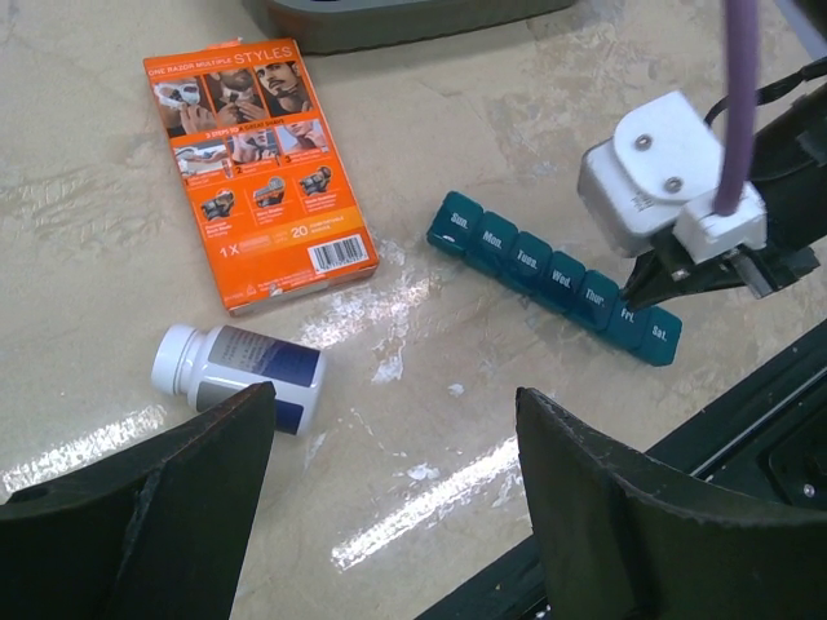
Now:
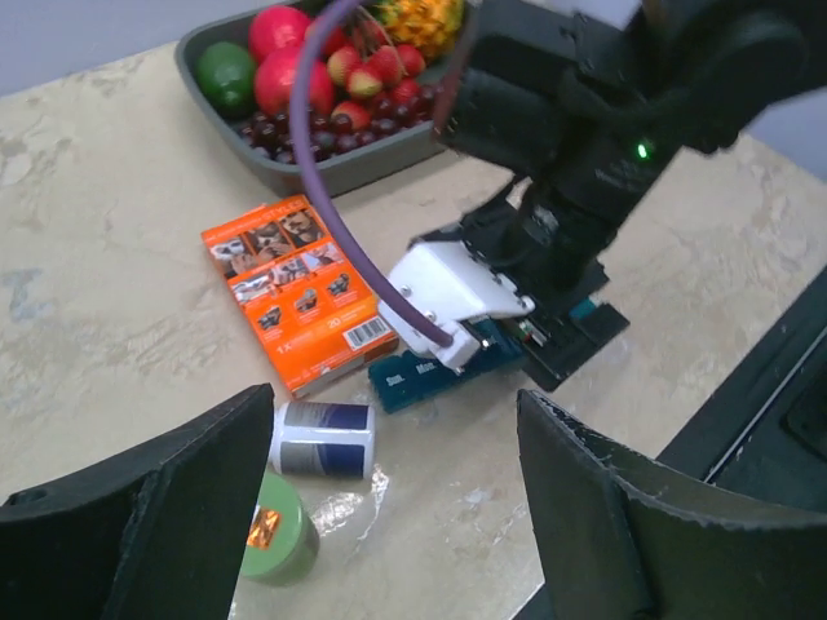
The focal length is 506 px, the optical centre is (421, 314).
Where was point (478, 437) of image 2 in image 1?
[440, 405]
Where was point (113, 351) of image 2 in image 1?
[0, 197]
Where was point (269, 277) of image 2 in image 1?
[227, 147]
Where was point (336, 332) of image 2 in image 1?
[300, 245]
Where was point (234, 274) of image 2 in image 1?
[181, 132]
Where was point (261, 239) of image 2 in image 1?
[226, 91]
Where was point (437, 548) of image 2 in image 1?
[364, 521]
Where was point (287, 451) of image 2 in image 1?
[205, 394]
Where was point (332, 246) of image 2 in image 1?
[319, 125]
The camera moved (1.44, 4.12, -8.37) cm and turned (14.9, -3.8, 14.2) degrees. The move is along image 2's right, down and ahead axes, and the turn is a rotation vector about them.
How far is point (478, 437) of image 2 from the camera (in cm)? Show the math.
Match in image 1: (440, 405)
Lens distortion: small
Corrected for the turn = (440, 405) rotated by (-14.9, 3.8, -14.2) degrees = (518, 538)
Disparity in y = 538 - 437 = 101 px
Pixels from centre = 538 - 314 = 224 px
Depth = (focal length × move down - pixels from centre × move ahead) / disparity = (506 × 4.12 - 224 × (-8.37)) / 101 = (2084.72 - (-1874.88)) / 101 = 3959.6 / 101 = 39.2 cm
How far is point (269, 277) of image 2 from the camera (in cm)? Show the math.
Match in image 1: (227, 147)
Lens distortion: small
Corrected for the turn = (227, 147) rotated by (-14.9, 3.8, -14.2) degrees = (254, 330)
Disparity in y = 330 - 277 = 53 px
Pixels from centre = 330 - 314 = 16 px
Depth = (focal length × move down - pixels from centre × move ahead) / disparity = (506 × 4.12 - 16 × (-8.37)) / 53 = (2084.72 - (-133.92)) / 53 = 2218.64 / 53 = 41.9 cm
